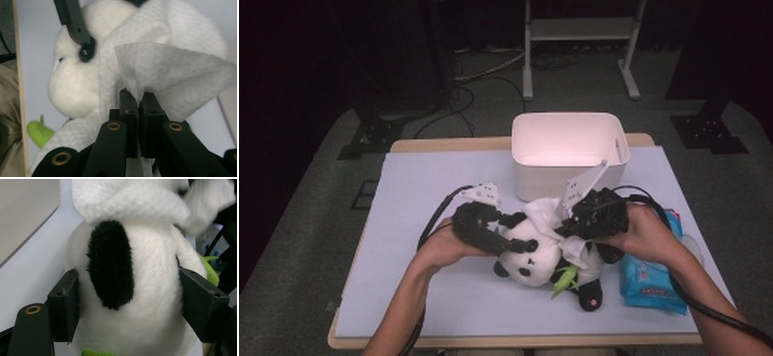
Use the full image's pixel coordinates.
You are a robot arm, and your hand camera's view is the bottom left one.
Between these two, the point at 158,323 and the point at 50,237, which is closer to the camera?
the point at 158,323

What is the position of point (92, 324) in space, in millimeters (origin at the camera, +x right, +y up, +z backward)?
(-14, -31, -86)

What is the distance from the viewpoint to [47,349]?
0.149ft

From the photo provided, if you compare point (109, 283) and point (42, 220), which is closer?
point (109, 283)

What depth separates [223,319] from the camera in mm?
71

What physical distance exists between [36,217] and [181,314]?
0.897 ft

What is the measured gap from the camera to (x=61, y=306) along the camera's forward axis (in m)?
0.07

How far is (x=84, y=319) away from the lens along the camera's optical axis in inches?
3.45

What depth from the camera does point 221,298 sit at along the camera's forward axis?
6.8cm

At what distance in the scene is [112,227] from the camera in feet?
0.32

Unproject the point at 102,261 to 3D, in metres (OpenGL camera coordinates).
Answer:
(-0.009, 0.003, -0.086)

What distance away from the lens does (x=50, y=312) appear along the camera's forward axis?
6.9 cm

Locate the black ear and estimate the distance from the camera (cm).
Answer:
(110, 264), 7.9 cm

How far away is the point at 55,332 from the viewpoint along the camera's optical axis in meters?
0.07

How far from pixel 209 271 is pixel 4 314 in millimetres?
244

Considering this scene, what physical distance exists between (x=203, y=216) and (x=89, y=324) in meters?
0.12

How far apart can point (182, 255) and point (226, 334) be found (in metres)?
0.06

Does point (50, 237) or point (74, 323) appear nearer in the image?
point (74, 323)
